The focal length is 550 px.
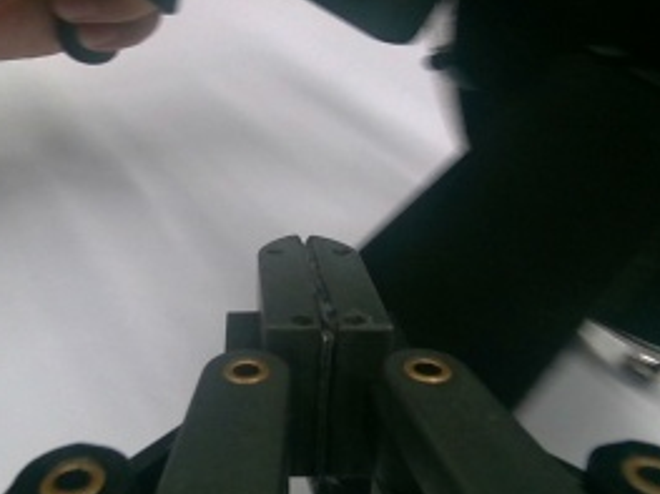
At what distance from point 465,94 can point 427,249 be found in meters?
0.060

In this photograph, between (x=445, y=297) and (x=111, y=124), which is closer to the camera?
(x=445, y=297)

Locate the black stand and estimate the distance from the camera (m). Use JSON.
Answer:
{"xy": [608, 174], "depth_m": 0.122}

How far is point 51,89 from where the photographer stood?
27.8 cm

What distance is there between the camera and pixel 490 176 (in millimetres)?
127

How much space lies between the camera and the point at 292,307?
0.081 m

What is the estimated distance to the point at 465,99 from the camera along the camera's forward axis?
0.151 meters

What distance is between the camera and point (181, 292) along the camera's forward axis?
0.644ft

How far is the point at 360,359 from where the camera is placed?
77 millimetres

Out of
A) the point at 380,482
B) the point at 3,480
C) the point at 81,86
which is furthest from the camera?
the point at 81,86

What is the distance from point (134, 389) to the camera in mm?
168

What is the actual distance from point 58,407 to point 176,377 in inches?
1.48

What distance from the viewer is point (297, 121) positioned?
0.906 feet

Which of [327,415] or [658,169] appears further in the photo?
[658,169]

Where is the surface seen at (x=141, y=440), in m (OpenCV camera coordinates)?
(-0.057, 0.058, 0.158)

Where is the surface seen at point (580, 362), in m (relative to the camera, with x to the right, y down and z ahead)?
(0.083, 0.039, 0.196)

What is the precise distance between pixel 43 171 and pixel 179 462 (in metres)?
0.220

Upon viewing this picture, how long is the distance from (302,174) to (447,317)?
0.530ft
